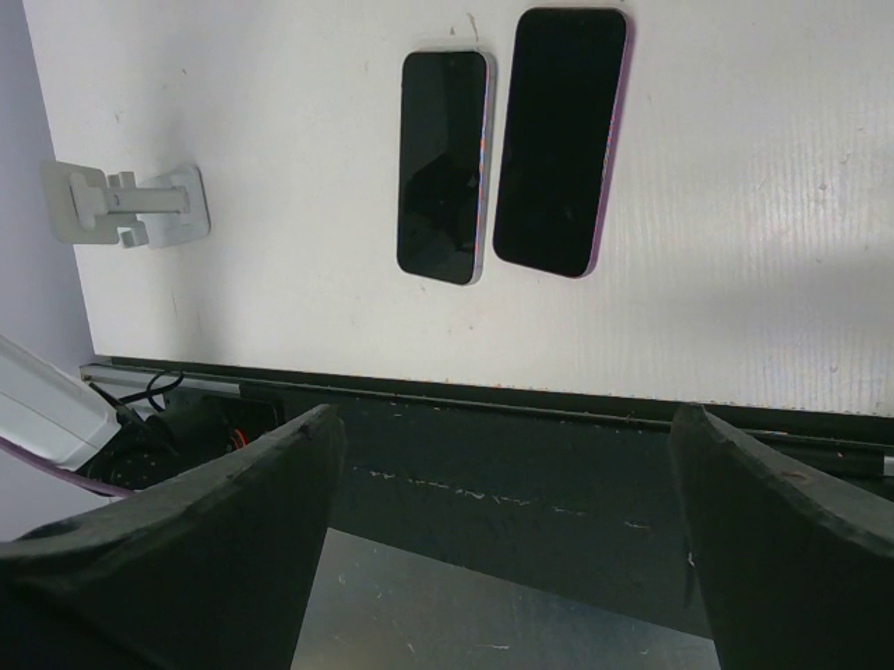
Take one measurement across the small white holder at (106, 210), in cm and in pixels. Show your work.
Actual size ≈ 6.6 cm
Edge pixels: (123, 246), (126, 172)
Size in pixels = √((126 - 123)² + (246 - 172)²) = 74 px
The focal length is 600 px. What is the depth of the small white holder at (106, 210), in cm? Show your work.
Depth = focal length · actual size / size in pixels = 600 · 6.6 / 74 = 53.5 cm
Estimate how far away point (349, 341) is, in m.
0.488
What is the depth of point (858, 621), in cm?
6.8
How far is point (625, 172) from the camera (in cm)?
33.8
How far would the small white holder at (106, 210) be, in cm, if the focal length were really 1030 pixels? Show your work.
Depth = focal length · actual size / size in pixels = 1030 · 6.6 / 74 = 91.9 cm
